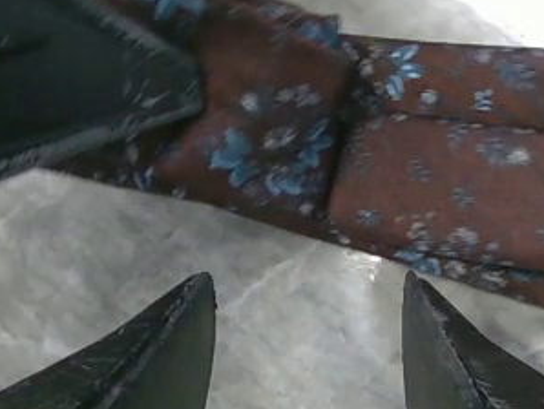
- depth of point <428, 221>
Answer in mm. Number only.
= 163
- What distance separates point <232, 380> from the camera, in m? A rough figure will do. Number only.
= 0.21
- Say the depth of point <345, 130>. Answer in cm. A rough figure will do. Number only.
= 17
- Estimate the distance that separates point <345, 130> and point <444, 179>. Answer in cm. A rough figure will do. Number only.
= 3
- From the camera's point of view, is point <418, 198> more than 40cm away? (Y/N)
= N
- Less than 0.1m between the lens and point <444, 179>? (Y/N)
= N
